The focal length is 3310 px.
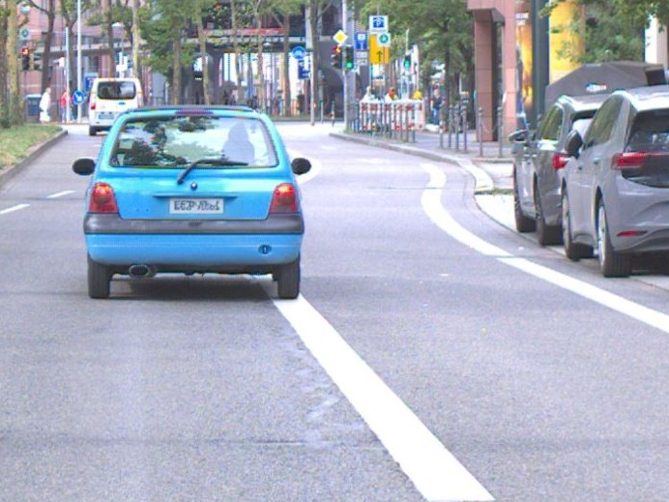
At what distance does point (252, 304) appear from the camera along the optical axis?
23415 mm

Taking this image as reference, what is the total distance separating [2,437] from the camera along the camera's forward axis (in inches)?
564

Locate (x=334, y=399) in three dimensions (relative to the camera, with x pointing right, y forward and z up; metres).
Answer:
(0.00, 16.34, -0.73)

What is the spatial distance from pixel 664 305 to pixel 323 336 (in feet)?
13.2

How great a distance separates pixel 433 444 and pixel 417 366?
3.97 meters

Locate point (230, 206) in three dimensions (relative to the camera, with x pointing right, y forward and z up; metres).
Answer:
(-0.72, 23.02, 0.31)

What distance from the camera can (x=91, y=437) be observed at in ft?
46.8

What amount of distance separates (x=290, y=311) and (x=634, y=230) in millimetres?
5436

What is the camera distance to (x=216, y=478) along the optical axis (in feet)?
42.2

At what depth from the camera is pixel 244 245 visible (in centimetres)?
2304

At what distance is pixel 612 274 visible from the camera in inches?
1085

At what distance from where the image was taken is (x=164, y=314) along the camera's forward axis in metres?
22.3

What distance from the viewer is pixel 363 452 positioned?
14083 mm

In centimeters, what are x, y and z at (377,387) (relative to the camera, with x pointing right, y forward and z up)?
(22, 1712, -70)

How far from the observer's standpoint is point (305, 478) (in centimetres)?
1304
